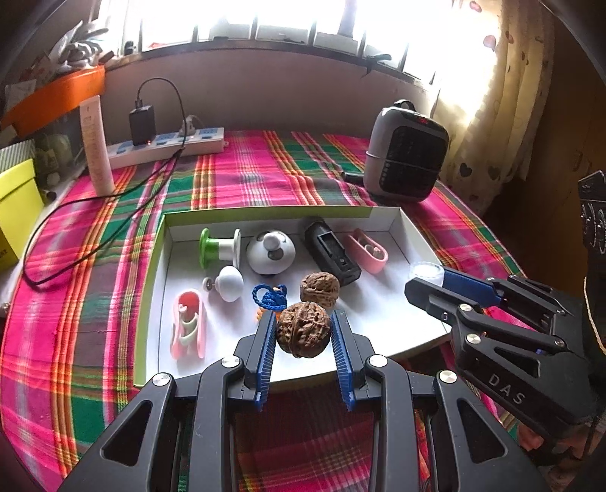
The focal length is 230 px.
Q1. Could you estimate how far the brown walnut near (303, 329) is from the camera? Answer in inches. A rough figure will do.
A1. 4

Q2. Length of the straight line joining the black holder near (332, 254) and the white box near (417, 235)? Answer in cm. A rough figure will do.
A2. 10

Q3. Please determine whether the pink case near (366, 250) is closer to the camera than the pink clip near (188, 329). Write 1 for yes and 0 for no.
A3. 0

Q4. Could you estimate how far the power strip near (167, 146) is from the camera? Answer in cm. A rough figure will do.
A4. 31

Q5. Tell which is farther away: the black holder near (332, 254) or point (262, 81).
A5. point (262, 81)

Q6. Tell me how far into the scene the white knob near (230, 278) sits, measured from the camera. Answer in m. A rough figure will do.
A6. 0.16

